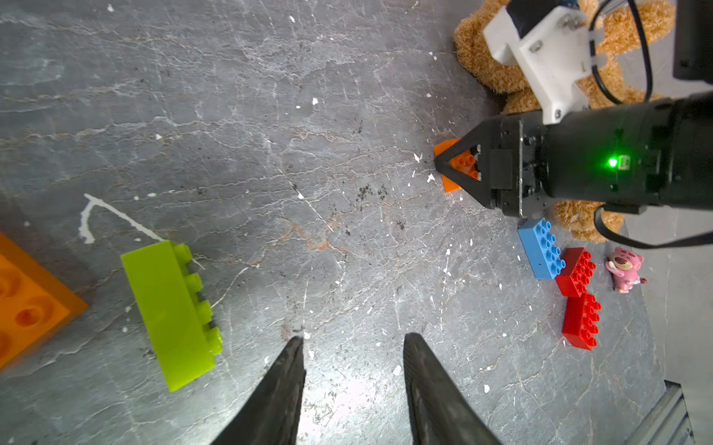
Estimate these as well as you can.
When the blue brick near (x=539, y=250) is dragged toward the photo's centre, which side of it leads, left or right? left
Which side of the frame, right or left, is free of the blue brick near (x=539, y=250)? left
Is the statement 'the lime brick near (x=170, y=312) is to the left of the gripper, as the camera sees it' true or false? true
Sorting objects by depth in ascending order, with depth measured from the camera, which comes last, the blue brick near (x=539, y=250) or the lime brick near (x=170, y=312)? the blue brick
